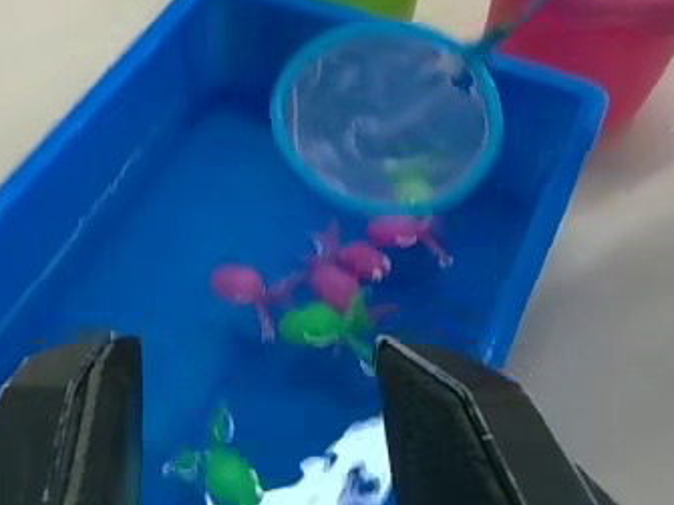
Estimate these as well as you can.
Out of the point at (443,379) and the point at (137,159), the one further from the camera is the point at (137,159).
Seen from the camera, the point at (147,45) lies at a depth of 0.35 m.
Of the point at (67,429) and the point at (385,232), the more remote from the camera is the point at (385,232).
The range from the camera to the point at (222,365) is 0.32 m.
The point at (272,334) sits 0.32 m from the camera.
